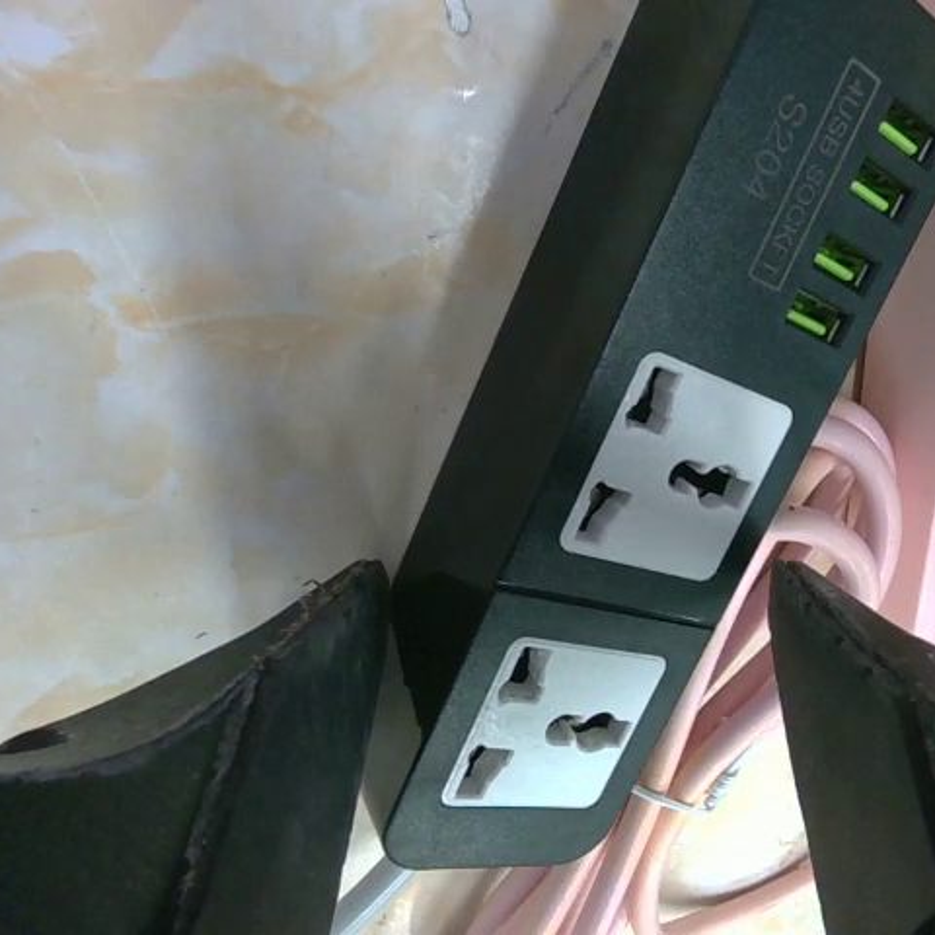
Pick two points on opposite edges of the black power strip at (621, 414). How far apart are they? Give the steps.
True span ≈ 5.6 cm
Endpoints: (493, 351), (784, 496)
Apparent span = √((784 - 493)² + (496 - 351)²) = 325 px
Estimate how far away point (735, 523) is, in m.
0.14
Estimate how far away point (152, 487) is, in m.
0.13
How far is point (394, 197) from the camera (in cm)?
12.8
